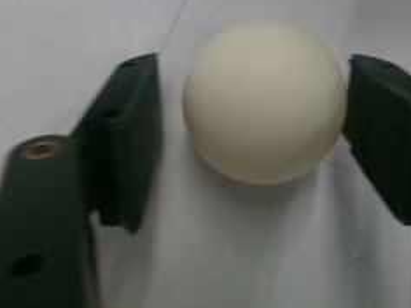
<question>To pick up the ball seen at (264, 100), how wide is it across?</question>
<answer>35 mm</answer>
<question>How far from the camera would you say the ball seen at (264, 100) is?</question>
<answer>79 mm</answer>
